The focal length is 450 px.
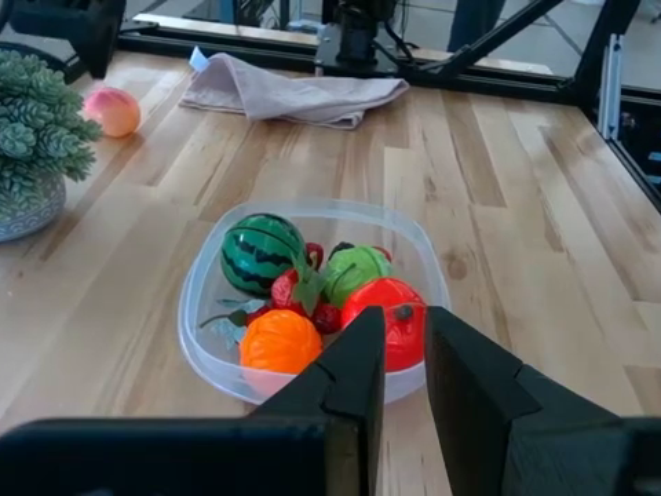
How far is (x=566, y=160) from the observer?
555mm

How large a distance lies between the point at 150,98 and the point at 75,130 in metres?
0.284

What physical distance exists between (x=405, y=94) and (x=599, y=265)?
0.401 metres

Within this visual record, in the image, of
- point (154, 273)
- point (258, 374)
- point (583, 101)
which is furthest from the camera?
point (583, 101)

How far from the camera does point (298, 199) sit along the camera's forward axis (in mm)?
452

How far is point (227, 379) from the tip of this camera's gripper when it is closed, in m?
0.192

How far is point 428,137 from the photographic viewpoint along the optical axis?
0.581 meters

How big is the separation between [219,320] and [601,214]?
0.412 metres

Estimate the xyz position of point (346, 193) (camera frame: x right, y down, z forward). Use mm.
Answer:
(18, -57, 471)

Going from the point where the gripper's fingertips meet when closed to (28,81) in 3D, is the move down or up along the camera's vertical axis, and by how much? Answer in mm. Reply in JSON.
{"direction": "up", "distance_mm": 138}

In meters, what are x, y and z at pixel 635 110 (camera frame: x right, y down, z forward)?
(0.493, -0.222, 0.675)

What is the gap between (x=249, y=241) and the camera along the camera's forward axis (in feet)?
1.029

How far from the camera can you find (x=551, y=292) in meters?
0.371

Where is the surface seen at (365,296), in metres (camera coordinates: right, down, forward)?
(0.022, 0.029, 0.268)

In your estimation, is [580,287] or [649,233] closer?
[580,287]

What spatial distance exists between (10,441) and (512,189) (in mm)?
522

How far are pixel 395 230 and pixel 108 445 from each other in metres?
0.391

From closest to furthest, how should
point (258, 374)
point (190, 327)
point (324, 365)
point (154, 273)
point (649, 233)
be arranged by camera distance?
point (324, 365)
point (258, 374)
point (190, 327)
point (154, 273)
point (649, 233)

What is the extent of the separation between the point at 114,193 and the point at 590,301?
17.73 inches

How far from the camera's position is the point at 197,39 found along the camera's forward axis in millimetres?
763

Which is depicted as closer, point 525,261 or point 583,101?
point 525,261

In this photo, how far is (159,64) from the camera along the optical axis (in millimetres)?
705

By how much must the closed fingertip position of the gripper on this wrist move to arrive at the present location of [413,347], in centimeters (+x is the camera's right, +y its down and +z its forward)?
(2.9, 3.9, 15.1)

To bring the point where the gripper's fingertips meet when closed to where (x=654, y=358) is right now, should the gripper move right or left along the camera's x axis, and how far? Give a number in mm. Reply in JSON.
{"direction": "right", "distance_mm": 231}

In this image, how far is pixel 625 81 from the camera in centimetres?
71.5

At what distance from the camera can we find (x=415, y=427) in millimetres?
276

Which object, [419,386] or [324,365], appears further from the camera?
[419,386]
